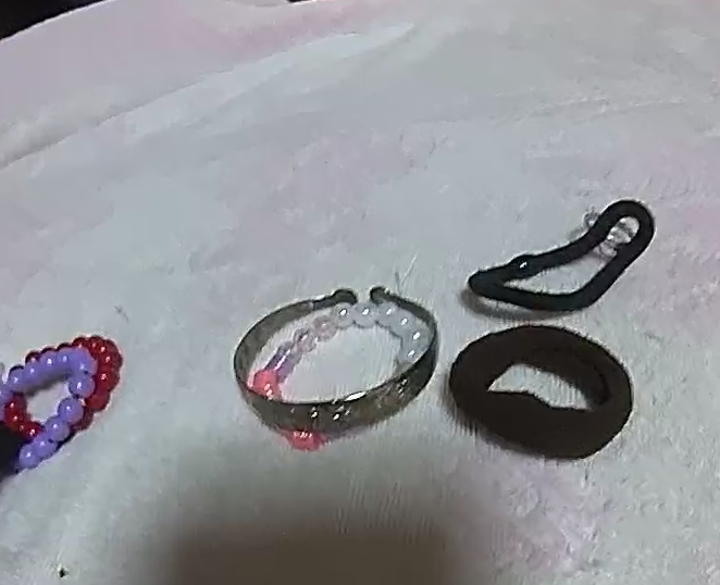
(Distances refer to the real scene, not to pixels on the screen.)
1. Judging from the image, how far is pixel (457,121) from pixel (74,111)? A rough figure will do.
36 cm
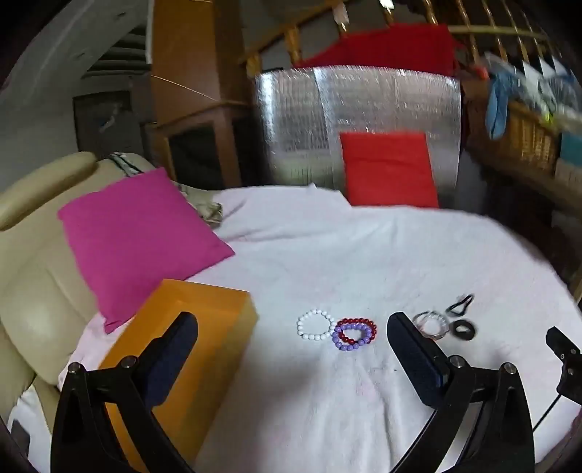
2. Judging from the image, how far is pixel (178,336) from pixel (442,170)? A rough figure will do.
121 cm
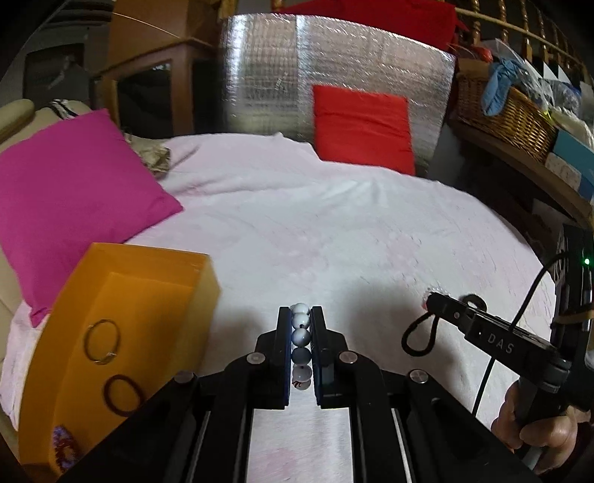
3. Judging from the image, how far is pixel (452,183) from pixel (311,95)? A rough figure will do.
87 cm
